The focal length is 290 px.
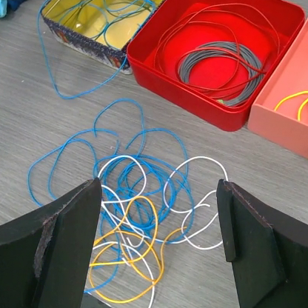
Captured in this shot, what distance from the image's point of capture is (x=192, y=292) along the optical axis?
0.32 m

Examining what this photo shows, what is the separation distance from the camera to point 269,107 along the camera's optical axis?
1.276 ft

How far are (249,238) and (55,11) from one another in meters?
0.49

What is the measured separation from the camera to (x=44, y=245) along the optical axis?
0.08 m

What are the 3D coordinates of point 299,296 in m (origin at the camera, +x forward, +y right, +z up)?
(0.064, 0.033, -0.032)

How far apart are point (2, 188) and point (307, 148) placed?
0.41m

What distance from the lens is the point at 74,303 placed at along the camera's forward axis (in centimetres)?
10.9

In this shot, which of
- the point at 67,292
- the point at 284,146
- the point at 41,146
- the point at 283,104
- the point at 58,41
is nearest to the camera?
the point at 67,292

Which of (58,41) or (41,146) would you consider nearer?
(41,146)

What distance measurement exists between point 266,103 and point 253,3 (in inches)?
5.93

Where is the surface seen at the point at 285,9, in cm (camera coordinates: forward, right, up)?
(38.6, 17.9, 19.8)

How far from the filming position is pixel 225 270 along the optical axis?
0.33 m

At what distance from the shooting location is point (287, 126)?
1.062ft

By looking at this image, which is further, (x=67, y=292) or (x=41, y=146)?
(x=41, y=146)

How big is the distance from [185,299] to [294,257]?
0.29 m

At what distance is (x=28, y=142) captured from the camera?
1.427 ft

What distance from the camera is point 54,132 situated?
43.4 cm

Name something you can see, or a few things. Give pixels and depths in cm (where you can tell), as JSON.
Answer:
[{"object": "cables", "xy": [141, 199]}, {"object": "red box", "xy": [186, 96], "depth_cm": 37.2}, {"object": "grey ring", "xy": [187, 67]}, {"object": "salmon box", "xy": [282, 136], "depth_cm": 34.8}]
